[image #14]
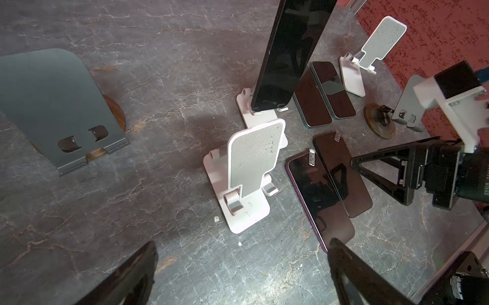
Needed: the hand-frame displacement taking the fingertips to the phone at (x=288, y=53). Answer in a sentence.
You'd move 59 mm to the right, 94 mm up and 177 mm forward.
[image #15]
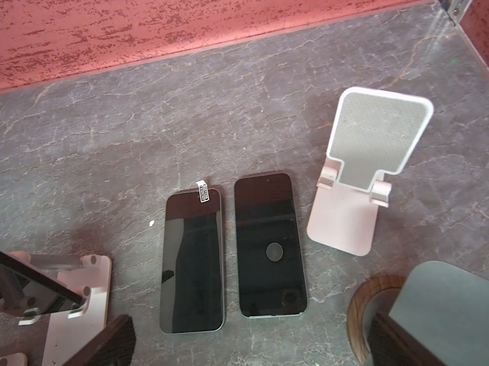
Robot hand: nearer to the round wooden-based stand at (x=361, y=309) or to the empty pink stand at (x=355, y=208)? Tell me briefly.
Nearer: the round wooden-based stand
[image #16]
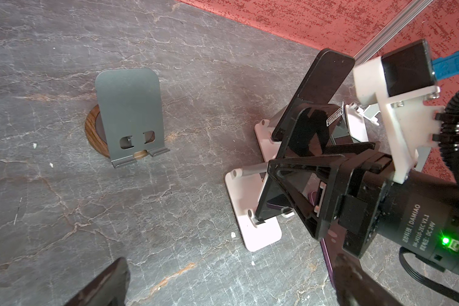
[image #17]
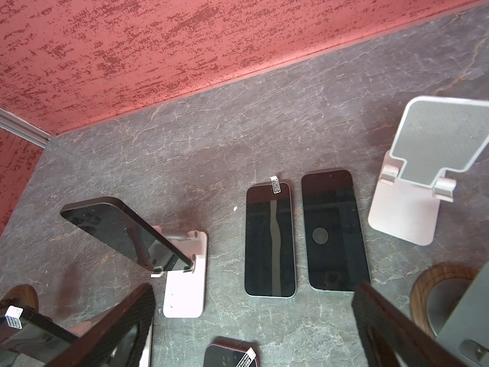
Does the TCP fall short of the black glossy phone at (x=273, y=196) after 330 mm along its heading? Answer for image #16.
no
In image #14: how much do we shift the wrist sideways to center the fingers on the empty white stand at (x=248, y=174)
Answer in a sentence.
My estimate is 8 mm to the right.
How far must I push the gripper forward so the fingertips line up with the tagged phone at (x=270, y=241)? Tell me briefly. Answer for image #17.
Looks like 159 mm.
